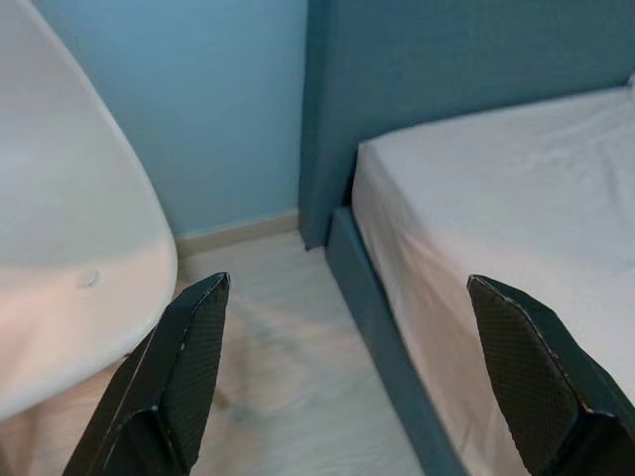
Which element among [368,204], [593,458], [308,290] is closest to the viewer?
[593,458]

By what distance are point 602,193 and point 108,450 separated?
740mm

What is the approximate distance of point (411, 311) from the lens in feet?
1.85

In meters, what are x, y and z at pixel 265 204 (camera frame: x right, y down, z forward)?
(-0.123, -0.066, 0.963)

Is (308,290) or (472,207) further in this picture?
(308,290)

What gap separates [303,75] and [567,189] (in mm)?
480

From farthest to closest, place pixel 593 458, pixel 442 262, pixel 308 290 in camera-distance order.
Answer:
pixel 308 290 > pixel 442 262 > pixel 593 458

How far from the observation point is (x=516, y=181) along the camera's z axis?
2.066 feet

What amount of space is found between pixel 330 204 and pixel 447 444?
18.97 inches

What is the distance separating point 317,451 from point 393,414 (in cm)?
16.3

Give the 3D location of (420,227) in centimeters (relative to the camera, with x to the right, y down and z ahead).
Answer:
(14.1, -0.7, 55.4)

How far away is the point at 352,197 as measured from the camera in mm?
766

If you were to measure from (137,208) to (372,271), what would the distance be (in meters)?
0.41

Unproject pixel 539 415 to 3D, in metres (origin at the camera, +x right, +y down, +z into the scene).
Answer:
(0.043, 0.035, 0.077)

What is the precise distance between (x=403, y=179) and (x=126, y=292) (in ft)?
1.37

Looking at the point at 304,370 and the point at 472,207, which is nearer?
the point at 472,207

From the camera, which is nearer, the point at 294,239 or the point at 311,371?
the point at 311,371

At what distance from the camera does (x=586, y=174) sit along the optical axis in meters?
0.66

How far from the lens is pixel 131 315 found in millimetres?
447

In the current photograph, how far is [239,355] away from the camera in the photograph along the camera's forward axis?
842 mm

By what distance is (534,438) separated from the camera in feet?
0.26

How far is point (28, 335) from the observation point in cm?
42.8

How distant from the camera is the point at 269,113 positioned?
30.64 inches
